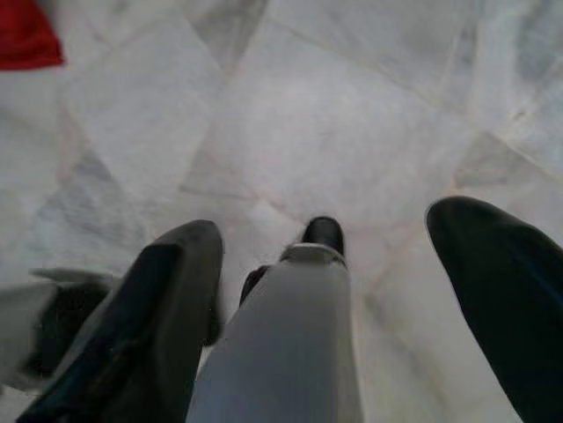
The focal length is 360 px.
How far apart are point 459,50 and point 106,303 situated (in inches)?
25.36

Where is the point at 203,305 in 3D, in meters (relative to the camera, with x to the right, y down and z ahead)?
(-0.019, 0.024, 0.086)

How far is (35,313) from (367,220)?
0.471 metres

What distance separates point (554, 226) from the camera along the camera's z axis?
0.556 m

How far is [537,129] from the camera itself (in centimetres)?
54.9

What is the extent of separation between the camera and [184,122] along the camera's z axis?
641 millimetres

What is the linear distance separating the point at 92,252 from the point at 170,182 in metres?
0.217

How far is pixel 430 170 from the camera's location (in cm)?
57.8

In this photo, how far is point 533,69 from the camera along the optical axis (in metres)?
0.543

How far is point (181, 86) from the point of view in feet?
2.094

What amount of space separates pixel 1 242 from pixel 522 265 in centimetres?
92.2

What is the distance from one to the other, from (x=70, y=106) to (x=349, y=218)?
577 mm

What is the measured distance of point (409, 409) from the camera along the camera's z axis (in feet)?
2.011

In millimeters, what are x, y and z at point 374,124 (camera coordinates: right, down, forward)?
(156, -137, 587)

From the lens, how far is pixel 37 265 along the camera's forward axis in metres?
0.721

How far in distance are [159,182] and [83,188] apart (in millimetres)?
163

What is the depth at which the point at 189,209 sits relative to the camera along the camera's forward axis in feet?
2.140

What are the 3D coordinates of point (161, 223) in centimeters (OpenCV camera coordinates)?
(-22.3, 3.0, 66.4)

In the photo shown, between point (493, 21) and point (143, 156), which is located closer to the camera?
point (493, 21)
